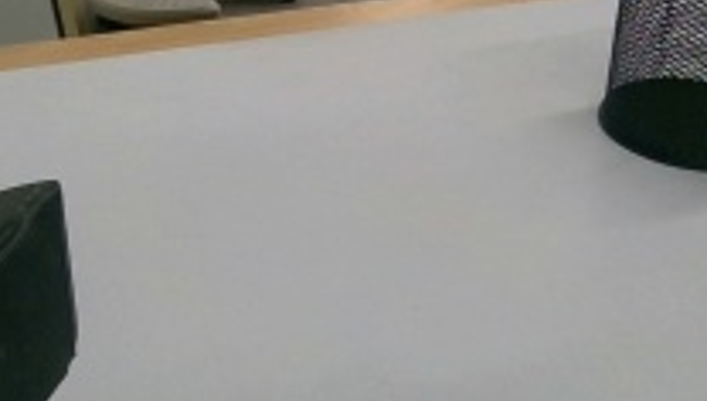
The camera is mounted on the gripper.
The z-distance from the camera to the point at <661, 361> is 9.4 in.
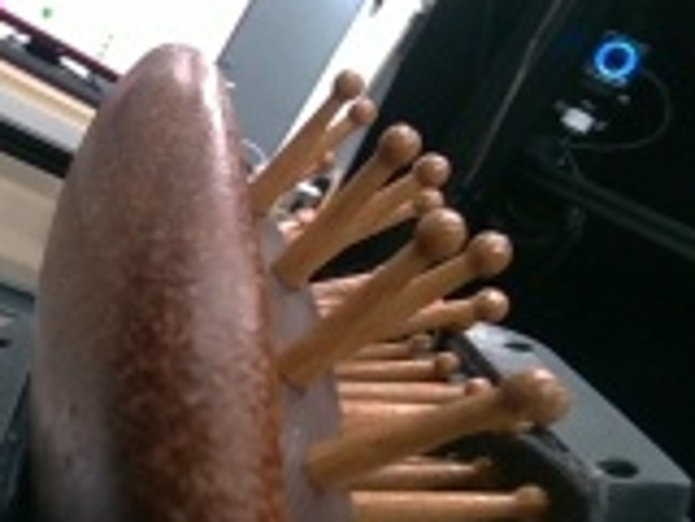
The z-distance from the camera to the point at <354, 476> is 3.4 in.
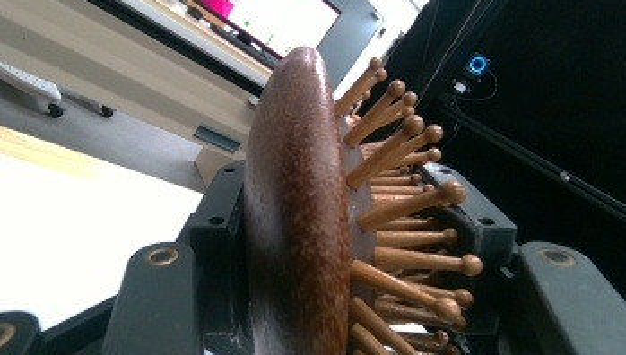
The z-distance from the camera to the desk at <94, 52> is 49.8 in.
